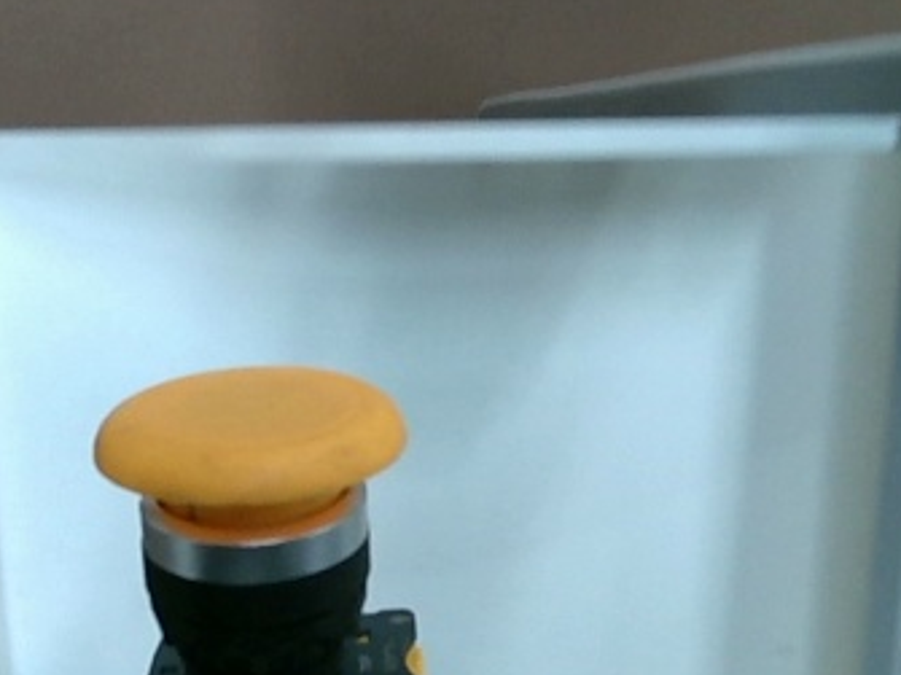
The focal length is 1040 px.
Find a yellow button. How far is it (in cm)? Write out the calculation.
Position in the image: (232, 447)
Opposite edges: (95, 446), (402, 446)
Size in pixels = 402 − 95 = 307 px
Physical size ≈ 3.9 cm
Depth = focal length × physical size / size in pixels = 1040 × 3.9 / 307 = 13.2 cm
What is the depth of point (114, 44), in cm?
40.7
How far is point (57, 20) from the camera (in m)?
0.402
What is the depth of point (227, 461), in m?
0.125
